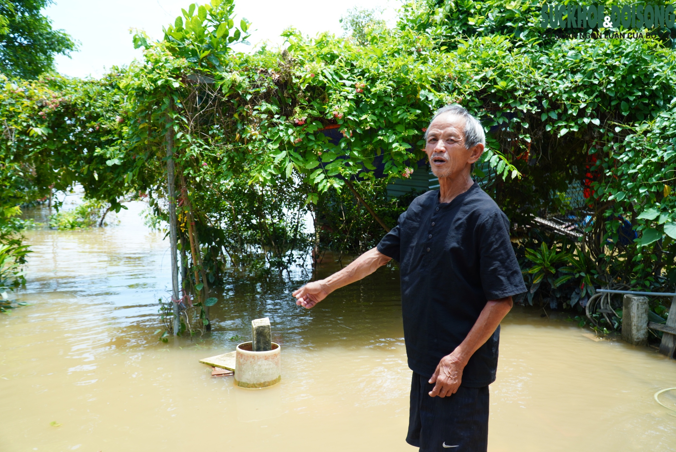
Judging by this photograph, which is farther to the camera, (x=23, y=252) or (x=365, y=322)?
(x=23, y=252)

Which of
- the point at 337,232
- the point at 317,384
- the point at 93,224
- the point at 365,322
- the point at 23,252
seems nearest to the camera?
the point at 317,384

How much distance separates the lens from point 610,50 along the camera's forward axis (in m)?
5.66

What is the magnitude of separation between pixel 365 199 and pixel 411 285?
789 centimetres

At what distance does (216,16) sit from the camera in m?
5.22

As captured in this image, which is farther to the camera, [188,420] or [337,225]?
[337,225]

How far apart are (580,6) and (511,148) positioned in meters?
2.82

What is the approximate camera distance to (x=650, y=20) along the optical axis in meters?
7.46

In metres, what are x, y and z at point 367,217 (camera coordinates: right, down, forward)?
(0.61, -0.19, 9.90)

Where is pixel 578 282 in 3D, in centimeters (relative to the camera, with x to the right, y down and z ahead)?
(351, 82, 691)

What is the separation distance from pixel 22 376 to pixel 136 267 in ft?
21.4

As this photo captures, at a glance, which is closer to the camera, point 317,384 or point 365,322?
point 317,384

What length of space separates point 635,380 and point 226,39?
18.5ft

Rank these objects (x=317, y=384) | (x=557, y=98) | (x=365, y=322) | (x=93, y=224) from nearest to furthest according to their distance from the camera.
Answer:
(x=317, y=384), (x=557, y=98), (x=365, y=322), (x=93, y=224)

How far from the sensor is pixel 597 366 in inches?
200

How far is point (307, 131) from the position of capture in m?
5.50

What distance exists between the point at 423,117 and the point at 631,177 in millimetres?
2531

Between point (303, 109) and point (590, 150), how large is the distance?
11.7 ft

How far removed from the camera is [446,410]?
6.50 ft

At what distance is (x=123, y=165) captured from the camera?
23.5 ft

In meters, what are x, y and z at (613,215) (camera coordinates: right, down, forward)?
(3.53, -0.13, 6.08)

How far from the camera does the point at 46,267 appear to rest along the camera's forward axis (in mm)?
11305

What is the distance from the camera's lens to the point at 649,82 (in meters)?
5.59
